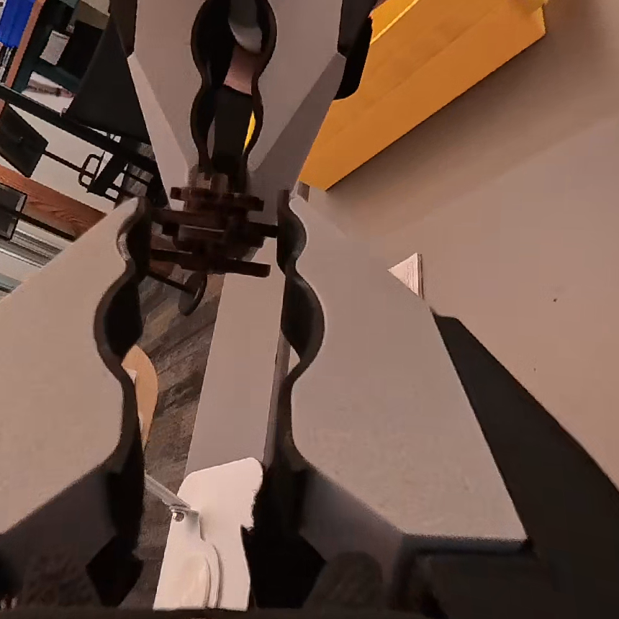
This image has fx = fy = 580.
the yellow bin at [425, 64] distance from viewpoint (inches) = 18.9
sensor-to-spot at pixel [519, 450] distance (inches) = 3.1
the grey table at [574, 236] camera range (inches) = 14.7
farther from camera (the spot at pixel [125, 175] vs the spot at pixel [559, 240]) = spot at pixel [125, 175]
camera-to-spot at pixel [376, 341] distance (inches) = 3.7
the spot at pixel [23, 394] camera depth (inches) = 3.0
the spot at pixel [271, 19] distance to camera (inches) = 6.4
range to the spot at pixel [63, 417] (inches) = 2.9
